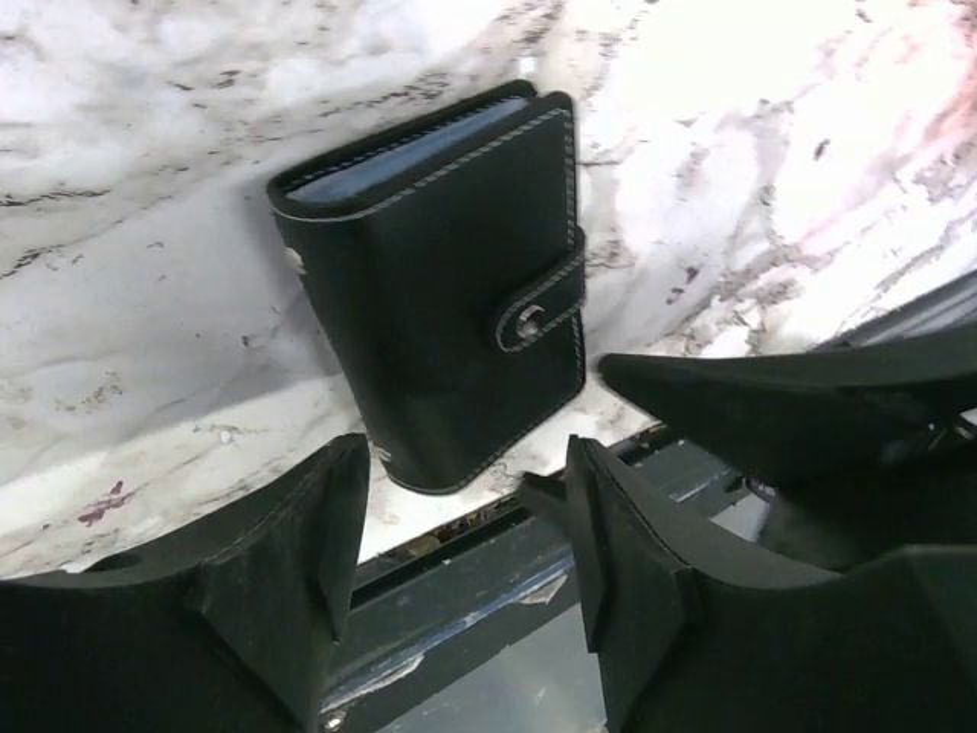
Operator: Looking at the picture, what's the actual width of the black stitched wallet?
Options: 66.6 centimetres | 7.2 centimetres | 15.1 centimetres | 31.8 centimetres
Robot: 7.2 centimetres
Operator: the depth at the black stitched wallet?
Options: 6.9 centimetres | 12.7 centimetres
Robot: 12.7 centimetres
